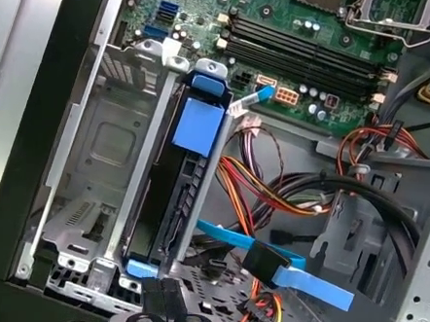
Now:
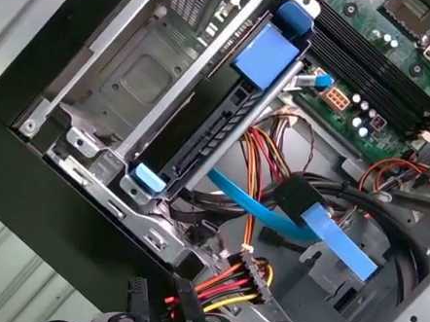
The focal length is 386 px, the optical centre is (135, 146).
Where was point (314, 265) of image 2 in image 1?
[325, 255]
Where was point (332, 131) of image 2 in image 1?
[295, 122]
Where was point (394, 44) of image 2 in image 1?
[316, 27]
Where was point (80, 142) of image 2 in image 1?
[71, 262]
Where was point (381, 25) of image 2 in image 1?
[299, 14]
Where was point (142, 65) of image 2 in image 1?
[104, 133]
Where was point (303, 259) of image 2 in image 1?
[313, 254]
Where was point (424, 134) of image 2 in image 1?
[376, 97]
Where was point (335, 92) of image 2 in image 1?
[282, 91]
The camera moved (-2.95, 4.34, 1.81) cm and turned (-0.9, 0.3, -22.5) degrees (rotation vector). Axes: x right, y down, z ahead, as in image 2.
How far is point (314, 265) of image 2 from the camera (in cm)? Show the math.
In image 1: (325, 255)
Lens distortion: small
Corrected for the turn = (325, 255) rotated by (0.9, -0.3, 22.5) degrees = (267, 312)
Parallax in x = 267 − 314 = -47 px
Pixels from centre = 267 − 135 = 132 px
Depth = (focal length × move right − pixels from centre × move ahead) / parallax = (386 × (-2.95) − 132 × 1.81) / (-47) = (-1138.7 − 238.92) / (-47) = -1377.62 / (-47) = 29.3 cm
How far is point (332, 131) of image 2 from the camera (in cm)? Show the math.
In image 1: (295, 122)
Lens distortion: small
Corrected for the turn = (295, 122) rotated by (0.9, -0.3, 22.5) degrees = (291, 179)
Parallax in y = 179 − 131 = 48 px
Pixels from centre = 179 − 146 = 33 px
Depth = (focal length × move down − pixels from centre × move ahead) / parallax = (386 × 4.34 − 33 × 1.81) / 48 = (1675.24 − 59.73) / 48 = 1615.51 / 48 = 33.7 cm
